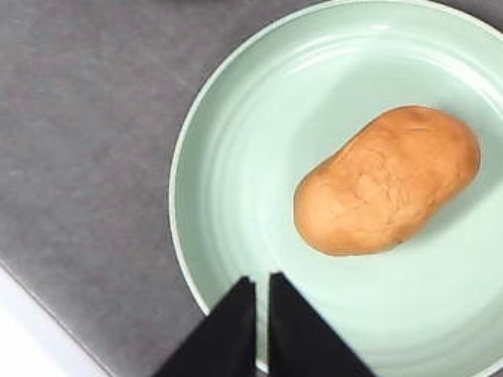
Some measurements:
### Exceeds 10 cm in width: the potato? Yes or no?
no

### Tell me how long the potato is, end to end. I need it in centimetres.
8.9 cm

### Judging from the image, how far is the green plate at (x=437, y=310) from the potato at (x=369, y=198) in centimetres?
7.2 cm

